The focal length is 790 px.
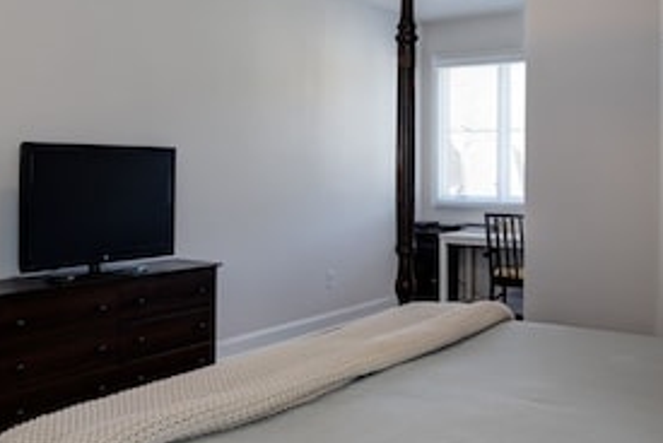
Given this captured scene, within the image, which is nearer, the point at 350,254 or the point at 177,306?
the point at 177,306

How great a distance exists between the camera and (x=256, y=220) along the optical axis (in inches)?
207

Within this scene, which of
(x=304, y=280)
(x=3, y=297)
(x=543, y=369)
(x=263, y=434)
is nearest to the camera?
(x=263, y=434)

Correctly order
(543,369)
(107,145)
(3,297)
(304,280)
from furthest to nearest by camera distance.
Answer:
(304,280), (107,145), (3,297), (543,369)

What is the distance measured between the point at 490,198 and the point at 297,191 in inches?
76.4

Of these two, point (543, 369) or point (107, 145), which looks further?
point (107, 145)

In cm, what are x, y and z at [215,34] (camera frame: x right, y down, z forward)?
(-72, -117, 487)

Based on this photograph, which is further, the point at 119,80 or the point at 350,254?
the point at 350,254

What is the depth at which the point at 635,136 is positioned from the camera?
3348 millimetres

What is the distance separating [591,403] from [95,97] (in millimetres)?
3171

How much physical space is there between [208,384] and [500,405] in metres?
0.62

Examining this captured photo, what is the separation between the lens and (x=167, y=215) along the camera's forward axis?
4283 millimetres

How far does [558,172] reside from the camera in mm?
3528

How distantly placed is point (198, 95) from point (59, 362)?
191cm

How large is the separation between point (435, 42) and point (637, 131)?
3.72m

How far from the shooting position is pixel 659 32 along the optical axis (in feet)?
10.7

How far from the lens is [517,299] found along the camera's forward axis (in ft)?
18.6

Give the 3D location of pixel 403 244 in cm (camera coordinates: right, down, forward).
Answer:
(26, 8, 290)

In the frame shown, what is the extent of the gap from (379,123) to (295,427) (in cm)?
512

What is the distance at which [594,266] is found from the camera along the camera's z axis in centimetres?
347

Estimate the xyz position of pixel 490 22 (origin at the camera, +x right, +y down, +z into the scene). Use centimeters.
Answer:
(133, -168, 656)

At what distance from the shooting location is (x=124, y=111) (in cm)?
430

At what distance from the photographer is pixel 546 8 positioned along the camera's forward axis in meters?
3.50
